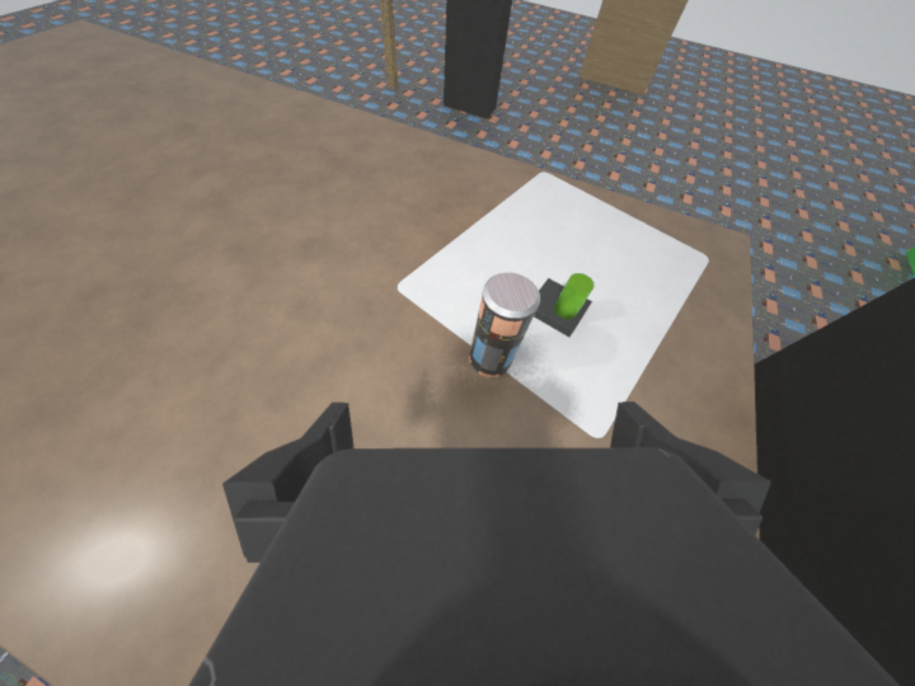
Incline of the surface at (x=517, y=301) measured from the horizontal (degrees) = 0 deg
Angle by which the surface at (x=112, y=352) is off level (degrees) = 0 deg
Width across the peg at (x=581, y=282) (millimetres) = 31 mm
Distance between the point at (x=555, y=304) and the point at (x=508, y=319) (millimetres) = 170 mm
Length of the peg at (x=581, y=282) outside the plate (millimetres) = 55 mm
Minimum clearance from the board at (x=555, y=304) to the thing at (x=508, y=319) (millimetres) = 66 mm
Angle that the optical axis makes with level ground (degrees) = 59 deg
